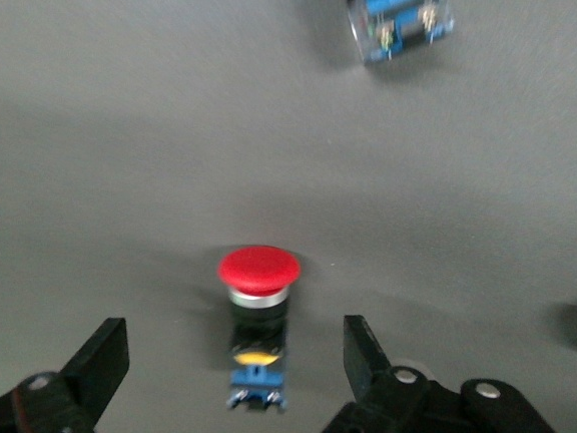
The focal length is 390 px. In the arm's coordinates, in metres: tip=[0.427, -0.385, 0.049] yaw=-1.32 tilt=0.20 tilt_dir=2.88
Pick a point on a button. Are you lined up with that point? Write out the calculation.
Button: pixel (259, 318)
Spot straight below the gripper: (246, 309)
Offset right in the image ≈ 0.007 m
Offset up in the image ≈ -0.005 m
Image right, in the arm's axes = (cos(yaw), sin(yaw)) = (cos(-1.32), sin(-1.32)) = (0.248, -0.969)
Image up, in the arm's axes = (-sin(yaw), cos(yaw)) = (0.969, 0.248)
Move = offset right × image right + offset up × image up = 0.007 × (0.248, -0.969) + (-0.005) × (0.969, 0.248) = (-0.003, -0.008) m
Goal = tip + move = (0.427, -0.385) + (-0.003, -0.008) = (0.424, -0.393) m
Length of the move = √((-0.003)² + (-0.008)²) = 0.009 m
Lined up (within 0.02 m)? 0.009 < 0.02, so yes
